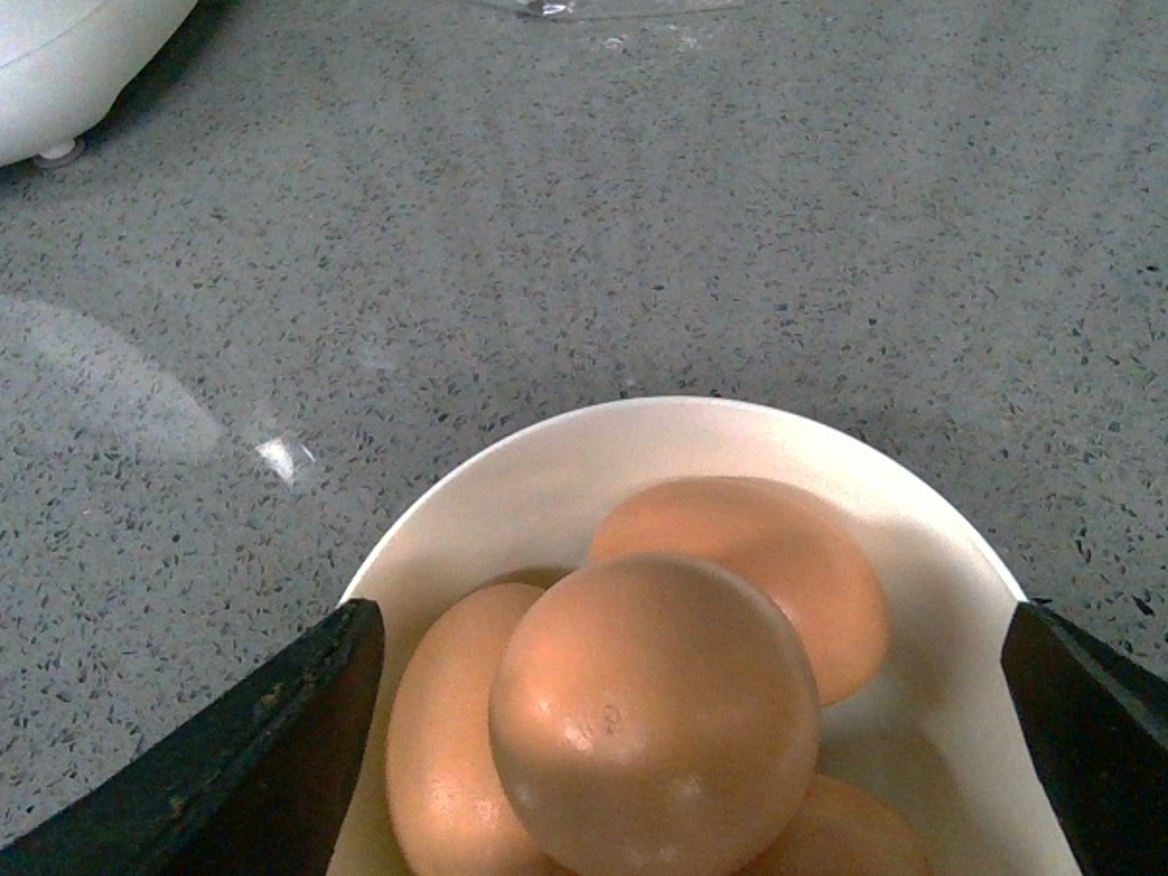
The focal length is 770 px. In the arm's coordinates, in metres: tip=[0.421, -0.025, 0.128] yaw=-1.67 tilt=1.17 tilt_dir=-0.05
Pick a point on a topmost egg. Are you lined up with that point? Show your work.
Topmost egg: at (657, 743)
Spot straight below the gripper: (679, 625)
Offset right in the image ≈ -0.003 m
Offset up in the image ≈ -0.018 m
Image right, in the arm's axes = (cos(yaw), sin(yaw)) = (cos(-1.67), sin(-1.67)) = (-0.099, -0.995)
Image up, in the arm's axes = (-sin(yaw), cos(yaw)) = (0.995, -0.099)
Move = offset right * image right + offset up * image up = -0.003 * (-0.099, -0.995) + (-0.018) * (0.995, -0.099) = (-0.018, 0.005) m
Target = tip + move = (0.421, -0.025) + (-0.018, 0.005) = (0.403, -0.020) m
Distance to move = sqrt((-0.018)^2 + 0.005^2) = 0.019 m
Lined up (within 0.02 m)? 0.019 < 0.02, so yes
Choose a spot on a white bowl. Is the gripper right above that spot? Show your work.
White bowl: at (925, 541)
Spot straight below the gripper: (679, 625)
Offset right in the image ≈ 0.040 m
Offset up in the image ≈ 0.022 m
Image right, in the arm's axes = (cos(yaw), sin(yaw)) = (cos(-1.67), sin(-1.67)) = (-0.099, -0.995)
Image up, in the arm's axes = (-sin(yaw), cos(yaw)) = (0.995, -0.099)
Move = offset right * image right + offset up * image up = 0.040 * (-0.099, -0.995) + 0.022 * (0.995, -0.099) = (0.018, -0.042) m
Target = tip + move = (0.421, -0.025) + (0.018, -0.042) = (0.439, -0.067) m
Distance to move = sqrt(0.018^2 + (-0.042)^2) = 0.046 m
Lined up (within 0.02 m)? 0.046 >= 0.02, so no
